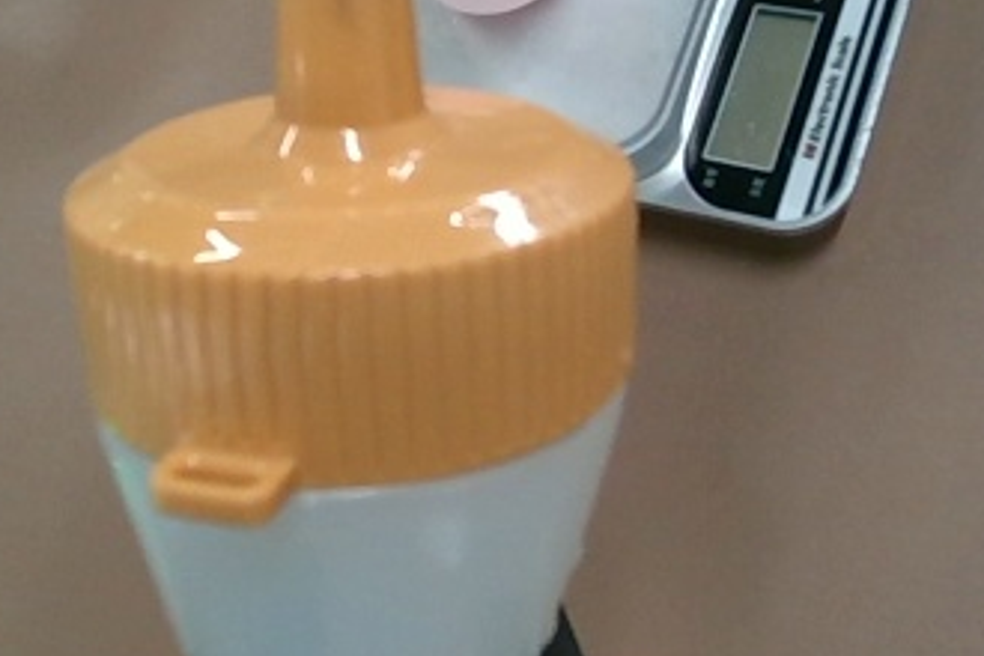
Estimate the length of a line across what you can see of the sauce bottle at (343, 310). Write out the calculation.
True size ≈ 4.5 cm
Endpoints: (81, 310), (633, 310)
Size in the image = 633 − 81 = 552 px
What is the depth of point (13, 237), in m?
0.469
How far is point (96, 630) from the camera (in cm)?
38.1
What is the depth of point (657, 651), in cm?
31.3
